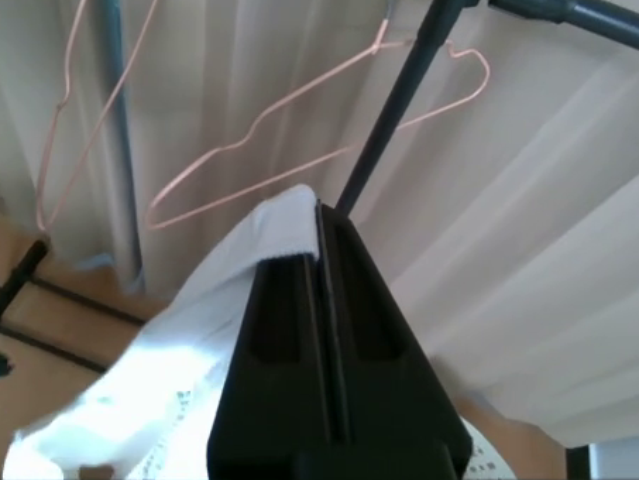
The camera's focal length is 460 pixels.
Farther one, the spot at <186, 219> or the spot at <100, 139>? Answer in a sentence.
The spot at <186, 219> is the farther one.
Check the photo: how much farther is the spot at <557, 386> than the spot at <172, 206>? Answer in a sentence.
The spot at <557, 386> is farther by 7.8 inches.
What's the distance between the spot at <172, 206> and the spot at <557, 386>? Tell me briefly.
Approximately 41.1 inches.
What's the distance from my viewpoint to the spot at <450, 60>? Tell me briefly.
Looks like 23.6 inches.
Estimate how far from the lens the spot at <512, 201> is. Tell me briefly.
Somewhere near 29.8 inches.
